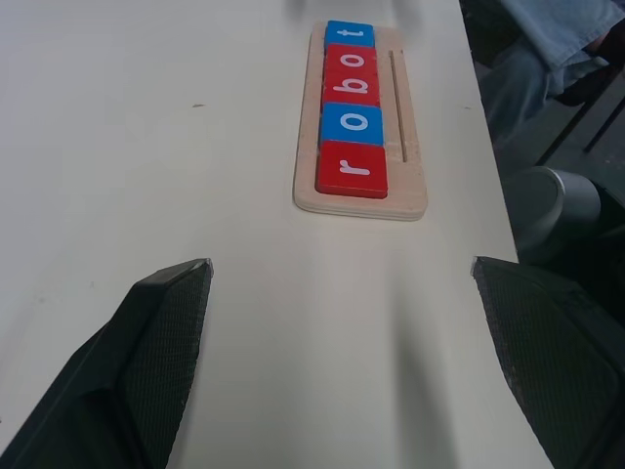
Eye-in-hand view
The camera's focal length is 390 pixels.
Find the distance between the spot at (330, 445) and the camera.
Approximately 13.1 centimetres.
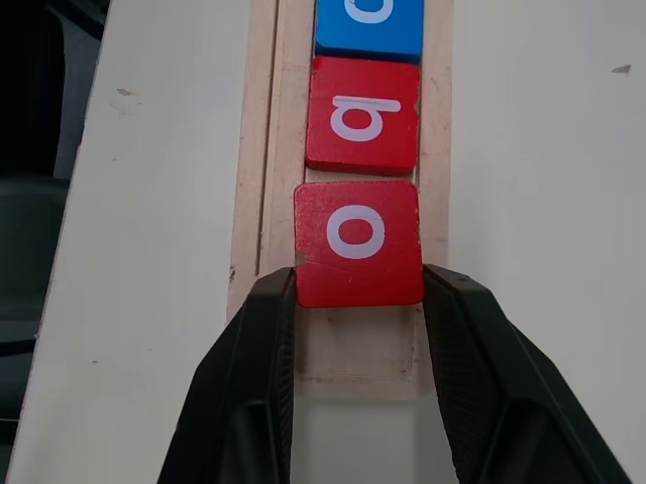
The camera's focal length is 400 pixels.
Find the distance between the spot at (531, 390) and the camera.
Approximately 6.0 centimetres.
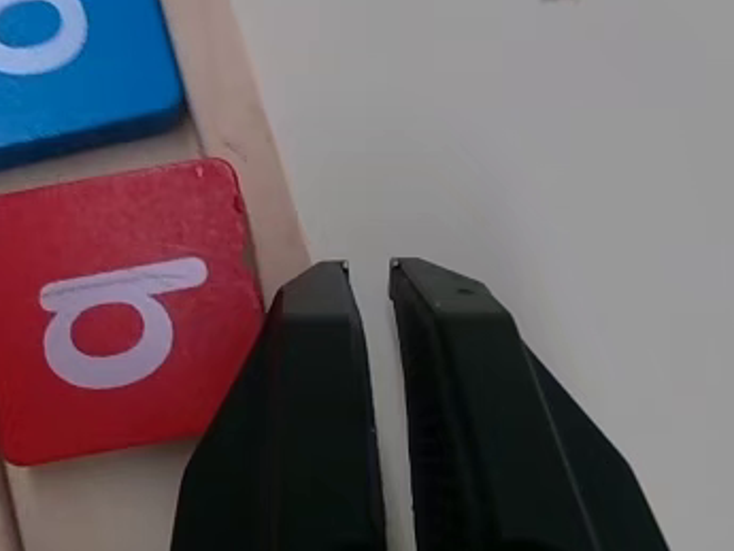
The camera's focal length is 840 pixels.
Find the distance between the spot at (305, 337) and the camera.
Approximately 7.7 centimetres.
